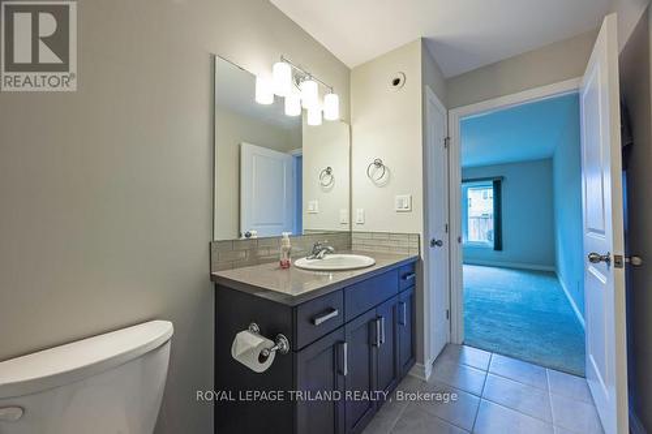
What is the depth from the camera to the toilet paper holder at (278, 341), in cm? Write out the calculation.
Edges: (247, 329), (289, 346)
Physical size across the line of sight ≈ 16.2 cm
Size in pixels = √((289 - 247)² + (346 - 329)²) = 45 px
Focal length ≈ 260 px
Distance = focal length · physical size / size in pixels = 260 · 16.2 / 45 = 93.6 cm
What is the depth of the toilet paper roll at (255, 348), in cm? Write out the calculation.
Edges: (233, 340), (273, 361)
Physical size across the line of sight ≈ 16.1 cm
Size in pixels = √((273 - 233)² + (361 - 340)²) = 45 px
Distance = focal length · physical size / size in pixels = 260 · 16.1 / 45 = 93.0 cm
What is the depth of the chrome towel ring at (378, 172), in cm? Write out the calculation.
Edges: (377, 158), (377, 184)
Physical size across the line of sight ≈ 19.9 cm
Size in pixels = 184 - 158 = 26 px
Distance = focal length · physical size / size in pixels = 260 · 19.9 / 26 = 199.0 cm
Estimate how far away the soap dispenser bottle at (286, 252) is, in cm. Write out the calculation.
Edges: (286, 232), (284, 268)
Physical size across the line of sight ≈ 19.8 cm
Size in pixels = √((286 - 284)² + (268 - 232)²) = 36 px
Distance = focal length · physical size / size in pixels = 260 · 19.8 / 36 = 143.0 cm
